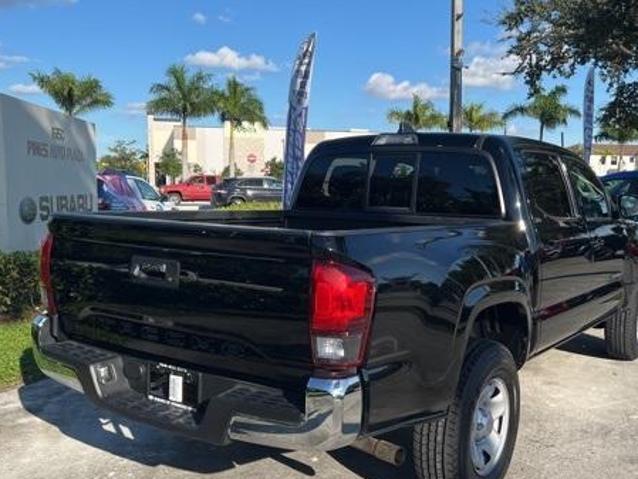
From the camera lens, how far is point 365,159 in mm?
4853

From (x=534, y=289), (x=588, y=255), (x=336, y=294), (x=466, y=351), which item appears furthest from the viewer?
(x=588, y=255)

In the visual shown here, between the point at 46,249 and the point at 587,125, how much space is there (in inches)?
616

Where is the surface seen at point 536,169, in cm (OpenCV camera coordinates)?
(140, -45, 450)

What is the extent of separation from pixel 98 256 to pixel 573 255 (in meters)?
3.00

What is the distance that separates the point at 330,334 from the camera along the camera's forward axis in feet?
8.90

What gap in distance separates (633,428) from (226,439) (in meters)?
2.99

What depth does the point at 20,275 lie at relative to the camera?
7.41m

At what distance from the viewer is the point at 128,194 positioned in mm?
15559

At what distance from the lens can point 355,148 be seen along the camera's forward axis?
494 cm

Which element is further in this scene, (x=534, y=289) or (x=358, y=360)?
(x=534, y=289)

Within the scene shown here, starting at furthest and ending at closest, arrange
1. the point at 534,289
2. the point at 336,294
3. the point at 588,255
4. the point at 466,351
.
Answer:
the point at 588,255, the point at 534,289, the point at 466,351, the point at 336,294

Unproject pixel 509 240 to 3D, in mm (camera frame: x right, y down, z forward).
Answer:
(1042, 8, 3829)

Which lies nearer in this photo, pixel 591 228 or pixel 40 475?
pixel 40 475

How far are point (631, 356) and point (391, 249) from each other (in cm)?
419

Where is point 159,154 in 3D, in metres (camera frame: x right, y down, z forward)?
(-17.11, -9.18, 77.55)

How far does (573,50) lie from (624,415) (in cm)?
1552

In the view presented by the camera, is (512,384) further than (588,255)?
No

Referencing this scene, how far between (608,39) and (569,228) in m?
14.0

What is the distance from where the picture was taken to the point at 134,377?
11.2ft

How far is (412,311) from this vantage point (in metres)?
2.96

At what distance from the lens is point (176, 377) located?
3193 mm

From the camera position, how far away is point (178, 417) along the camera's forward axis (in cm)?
313
